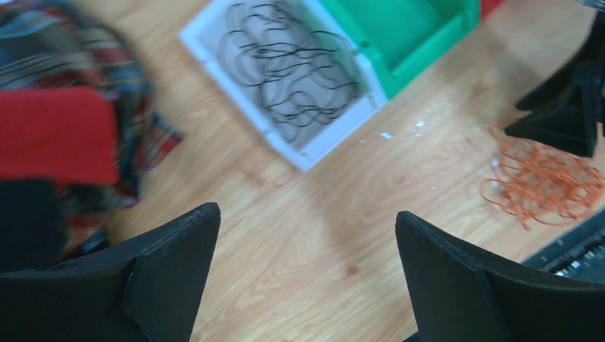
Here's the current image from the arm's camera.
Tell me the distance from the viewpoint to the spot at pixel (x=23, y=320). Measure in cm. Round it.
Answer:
The depth is 5 cm.
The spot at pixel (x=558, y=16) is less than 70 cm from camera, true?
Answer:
yes
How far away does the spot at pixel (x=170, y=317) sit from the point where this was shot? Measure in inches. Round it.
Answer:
It's roughly 4 in from the lens.
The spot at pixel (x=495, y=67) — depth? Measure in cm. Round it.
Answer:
It's roughly 35 cm from the lens.
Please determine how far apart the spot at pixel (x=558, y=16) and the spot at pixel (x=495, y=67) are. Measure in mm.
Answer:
Looks like 84 mm.
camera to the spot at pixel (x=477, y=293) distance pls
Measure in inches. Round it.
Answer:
Close to 3 in.
